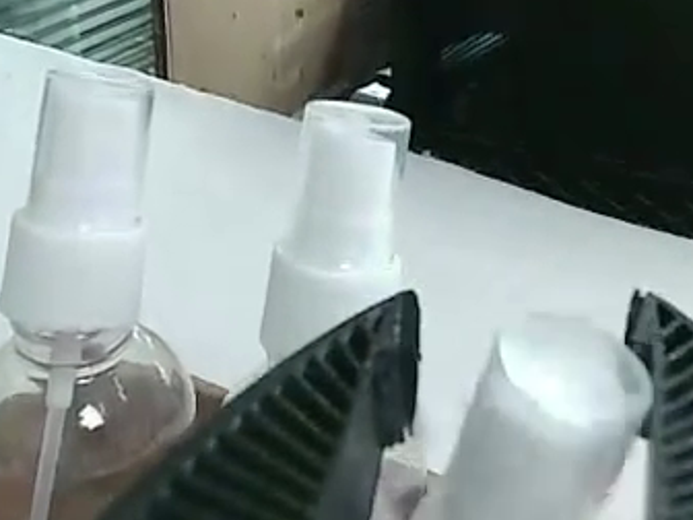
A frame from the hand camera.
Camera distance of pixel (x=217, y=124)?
I'd estimate 18.1 inches.
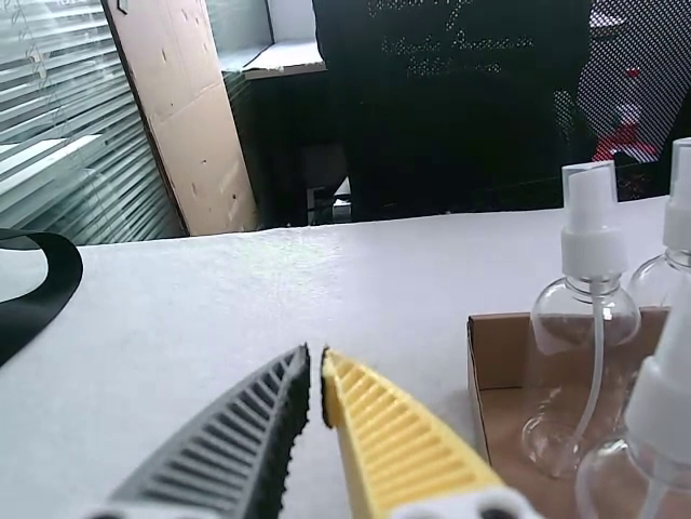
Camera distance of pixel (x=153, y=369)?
I'd estimate 14.1 inches.
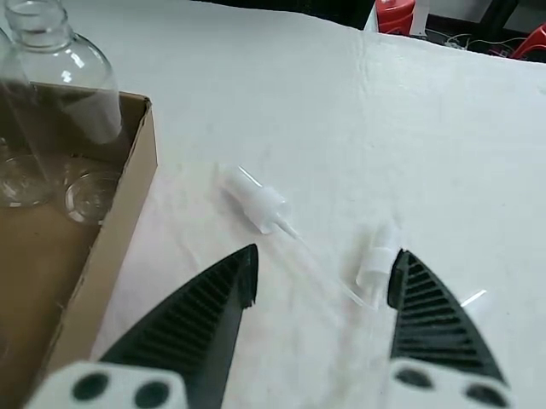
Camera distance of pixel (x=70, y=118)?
I'd estimate 6.2 inches.
